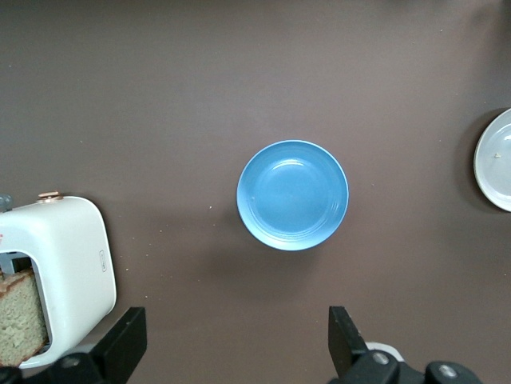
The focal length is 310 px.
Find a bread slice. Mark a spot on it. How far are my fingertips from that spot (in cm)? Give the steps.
Where the fingertips would meet: at (238, 312), depth ≈ 16.4 cm
Bread slice: at (21, 318), depth ≈ 40.0 cm
Ahead = object depth − fingertip depth = 40.0 − 16.4 = 23.6 cm
Right of the fingertips ≈ -29.7 cm
Down from the fingertips ≈ 9.8 cm
Straight-line distance = √(ahead² + right² + down²) = √(23.6² + (-29.7)² + 9.8²) = 39.2 cm
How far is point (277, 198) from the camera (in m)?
0.57
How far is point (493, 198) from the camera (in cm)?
57.4
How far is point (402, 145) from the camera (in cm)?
56.8
